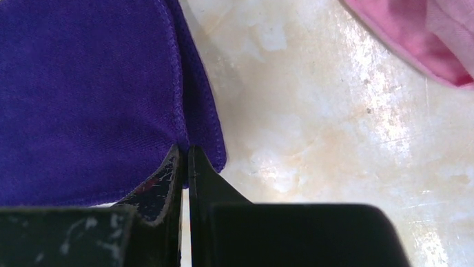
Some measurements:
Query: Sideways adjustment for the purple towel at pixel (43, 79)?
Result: Left by 96 mm.
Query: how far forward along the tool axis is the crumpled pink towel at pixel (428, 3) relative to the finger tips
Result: 18 mm.
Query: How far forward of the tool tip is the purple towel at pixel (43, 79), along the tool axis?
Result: 59 mm.
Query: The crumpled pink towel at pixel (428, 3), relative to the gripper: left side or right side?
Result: Right.
